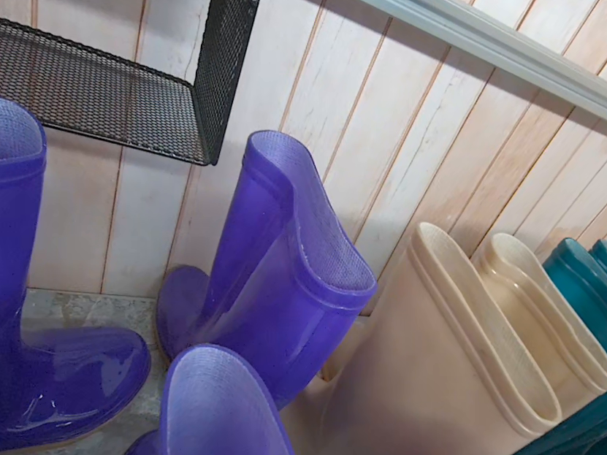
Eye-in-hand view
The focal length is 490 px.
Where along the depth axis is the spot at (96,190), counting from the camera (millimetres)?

Around 513mm.

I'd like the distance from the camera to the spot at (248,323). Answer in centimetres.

Around 34.4cm.

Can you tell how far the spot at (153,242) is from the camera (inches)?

Around 22.1in.

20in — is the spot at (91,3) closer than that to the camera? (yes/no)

Yes.

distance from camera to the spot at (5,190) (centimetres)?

Around 27.2cm.

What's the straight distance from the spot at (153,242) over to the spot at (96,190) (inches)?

Around 3.1in.

